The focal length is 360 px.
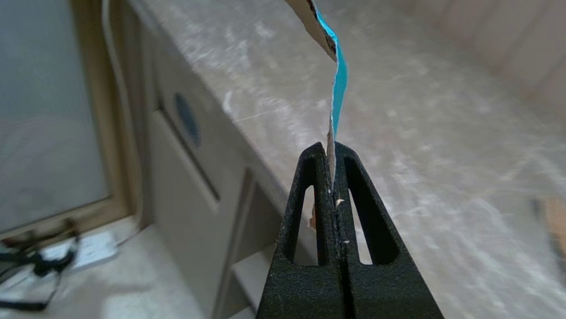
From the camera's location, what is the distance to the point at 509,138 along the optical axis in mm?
547

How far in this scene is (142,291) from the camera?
1125mm

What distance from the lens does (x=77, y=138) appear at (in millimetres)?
948

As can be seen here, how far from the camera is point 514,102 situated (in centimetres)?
62.7

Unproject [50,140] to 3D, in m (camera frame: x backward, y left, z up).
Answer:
(-0.906, 0.565, 0.046)

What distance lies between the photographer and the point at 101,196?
117.0 centimetres

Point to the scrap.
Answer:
(340, 79)

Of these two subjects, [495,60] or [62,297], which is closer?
[495,60]

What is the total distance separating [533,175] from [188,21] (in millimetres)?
545

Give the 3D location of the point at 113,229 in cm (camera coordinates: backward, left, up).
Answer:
(-123.6, 56.6, -23.4)

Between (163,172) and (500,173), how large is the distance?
0.765 meters

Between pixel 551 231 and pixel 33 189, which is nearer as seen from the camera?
pixel 551 231

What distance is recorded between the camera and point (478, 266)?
1.216 feet

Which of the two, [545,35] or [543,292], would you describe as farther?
[545,35]

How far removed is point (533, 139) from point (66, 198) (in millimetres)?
1172

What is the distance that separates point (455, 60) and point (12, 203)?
113.2cm

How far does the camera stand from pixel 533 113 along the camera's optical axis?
0.616m

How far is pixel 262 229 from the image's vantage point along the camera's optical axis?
71.2cm
